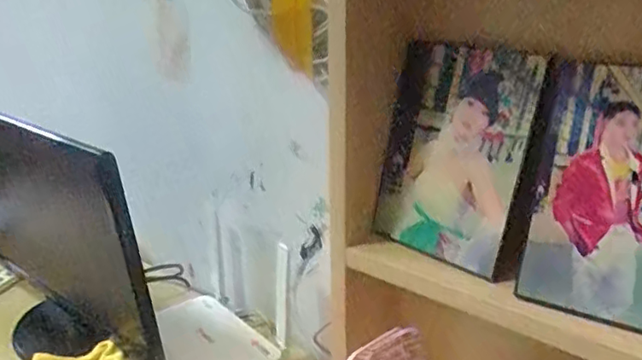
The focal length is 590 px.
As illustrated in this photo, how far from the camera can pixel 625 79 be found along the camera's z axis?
0.413 m

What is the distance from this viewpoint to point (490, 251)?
18.52 inches

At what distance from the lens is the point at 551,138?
442 millimetres

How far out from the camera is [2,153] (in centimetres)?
109.3

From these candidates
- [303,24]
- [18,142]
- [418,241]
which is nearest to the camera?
[418,241]

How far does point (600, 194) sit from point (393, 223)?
0.182 meters

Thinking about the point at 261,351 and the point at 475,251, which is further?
the point at 261,351

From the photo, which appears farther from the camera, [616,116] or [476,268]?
[476,268]

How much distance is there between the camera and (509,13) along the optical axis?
1.490 feet

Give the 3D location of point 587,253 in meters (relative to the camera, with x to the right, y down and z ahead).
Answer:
(0.190, 0.053, 0.423)

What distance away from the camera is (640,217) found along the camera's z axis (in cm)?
40.6

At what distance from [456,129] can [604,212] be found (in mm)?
134

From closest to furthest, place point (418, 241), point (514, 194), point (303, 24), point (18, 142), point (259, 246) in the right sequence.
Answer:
point (514, 194)
point (418, 241)
point (303, 24)
point (259, 246)
point (18, 142)

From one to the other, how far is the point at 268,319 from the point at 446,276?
1.667 feet

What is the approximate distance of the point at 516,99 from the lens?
0.460 metres

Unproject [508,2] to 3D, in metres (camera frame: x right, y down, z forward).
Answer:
(0.143, -0.136, 0.453)

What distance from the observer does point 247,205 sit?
90.3 centimetres

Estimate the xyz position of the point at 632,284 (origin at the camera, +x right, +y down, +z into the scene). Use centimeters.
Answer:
(21.5, 7.2, 40.9)

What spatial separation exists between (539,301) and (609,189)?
0.095 m

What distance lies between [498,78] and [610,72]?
0.082 metres

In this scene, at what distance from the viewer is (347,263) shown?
1.779 ft

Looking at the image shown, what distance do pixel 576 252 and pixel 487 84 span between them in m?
0.147
